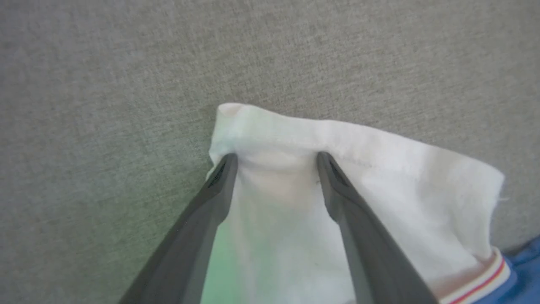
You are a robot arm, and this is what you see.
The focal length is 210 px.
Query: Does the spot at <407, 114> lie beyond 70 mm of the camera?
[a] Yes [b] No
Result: [a]
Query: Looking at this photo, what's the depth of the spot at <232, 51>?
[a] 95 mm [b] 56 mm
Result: [a]
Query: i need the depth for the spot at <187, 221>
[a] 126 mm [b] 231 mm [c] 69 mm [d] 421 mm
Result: [c]
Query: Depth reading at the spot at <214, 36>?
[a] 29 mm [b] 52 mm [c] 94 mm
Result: [c]
